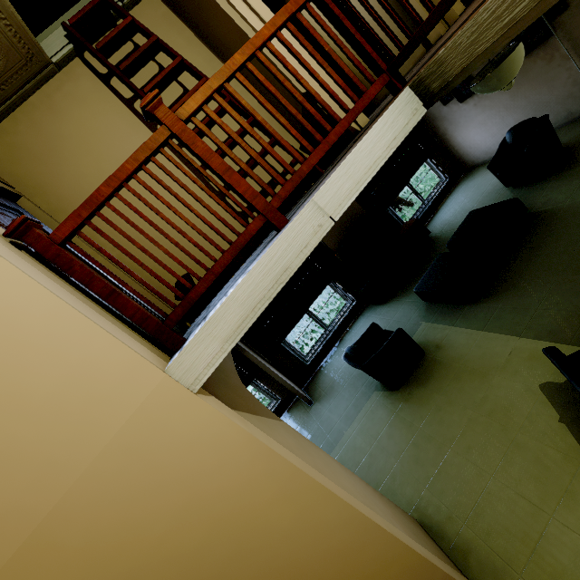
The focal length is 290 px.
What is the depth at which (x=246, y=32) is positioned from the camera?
2926mm

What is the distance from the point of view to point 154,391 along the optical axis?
1.47m

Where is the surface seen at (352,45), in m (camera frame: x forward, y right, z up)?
(2.09, 0.45, 1.76)

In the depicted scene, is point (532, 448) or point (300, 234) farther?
point (532, 448)

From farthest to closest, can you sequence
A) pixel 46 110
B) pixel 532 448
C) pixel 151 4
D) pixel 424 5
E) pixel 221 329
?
pixel 151 4, pixel 46 110, pixel 532 448, pixel 424 5, pixel 221 329

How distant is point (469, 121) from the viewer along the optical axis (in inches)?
271

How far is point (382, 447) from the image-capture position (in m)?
3.94

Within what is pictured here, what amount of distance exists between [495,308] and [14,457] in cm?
497

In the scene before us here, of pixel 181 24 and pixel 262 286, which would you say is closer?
pixel 262 286

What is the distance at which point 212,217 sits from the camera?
3.53 m

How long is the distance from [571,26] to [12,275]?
7.88m

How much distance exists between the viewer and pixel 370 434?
4.27 meters

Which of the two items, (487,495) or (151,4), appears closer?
(487,495)

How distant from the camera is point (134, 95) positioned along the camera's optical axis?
130 inches

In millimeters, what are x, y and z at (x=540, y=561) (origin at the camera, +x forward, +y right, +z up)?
(2148, 1856, -2011)

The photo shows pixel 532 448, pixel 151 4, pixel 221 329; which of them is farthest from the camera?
pixel 151 4

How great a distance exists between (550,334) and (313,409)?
13.5ft

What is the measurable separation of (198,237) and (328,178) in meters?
2.22

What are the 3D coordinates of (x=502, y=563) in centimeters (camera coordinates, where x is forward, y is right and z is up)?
(230, 168, -216)

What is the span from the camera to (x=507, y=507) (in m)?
2.50

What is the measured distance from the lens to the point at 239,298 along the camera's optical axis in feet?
5.19

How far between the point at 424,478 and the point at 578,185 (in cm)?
482

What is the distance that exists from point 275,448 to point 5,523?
1.27 metres
